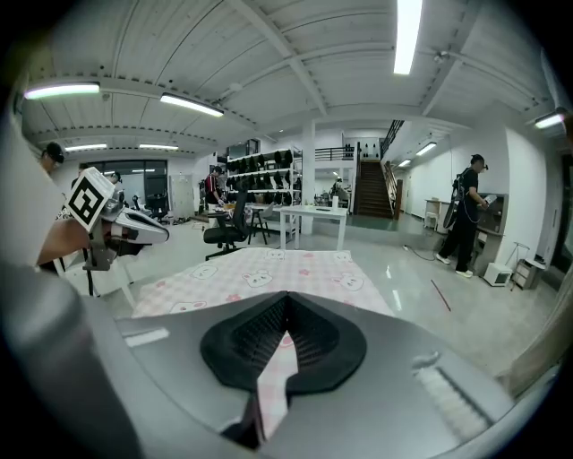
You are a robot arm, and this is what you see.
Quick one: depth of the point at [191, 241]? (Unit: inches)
Depth: 109.0 in.

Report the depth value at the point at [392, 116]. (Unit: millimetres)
1863 mm from the camera.

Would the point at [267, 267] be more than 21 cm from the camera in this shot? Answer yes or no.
yes

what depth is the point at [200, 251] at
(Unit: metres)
Approximately 2.296 m.

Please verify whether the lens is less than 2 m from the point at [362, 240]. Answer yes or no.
no

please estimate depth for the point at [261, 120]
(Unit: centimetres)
304.2 cm.

